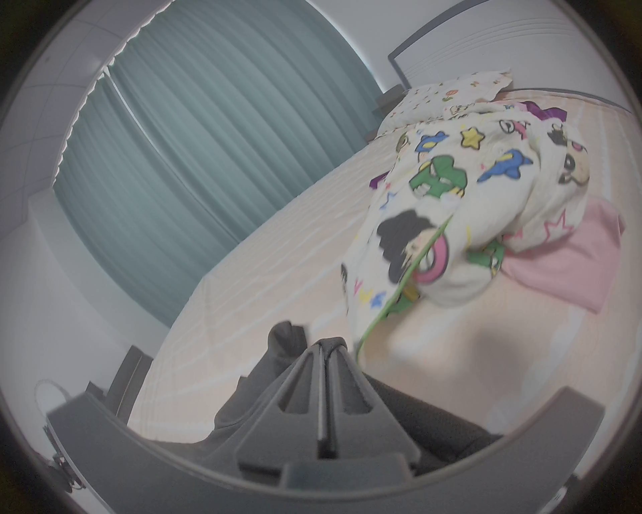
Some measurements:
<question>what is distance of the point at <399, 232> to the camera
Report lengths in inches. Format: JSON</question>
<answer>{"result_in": 4.1}</answer>
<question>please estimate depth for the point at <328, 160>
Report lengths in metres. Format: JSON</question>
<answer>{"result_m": 1.259}</answer>
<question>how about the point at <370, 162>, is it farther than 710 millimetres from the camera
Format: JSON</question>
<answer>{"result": false}</answer>
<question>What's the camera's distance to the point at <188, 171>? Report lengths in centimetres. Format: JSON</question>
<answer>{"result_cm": 106.8}</answer>
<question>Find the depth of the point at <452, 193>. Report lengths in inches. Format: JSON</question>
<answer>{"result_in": 3.4}</answer>
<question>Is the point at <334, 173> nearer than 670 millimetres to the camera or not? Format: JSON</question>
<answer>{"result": false}</answer>
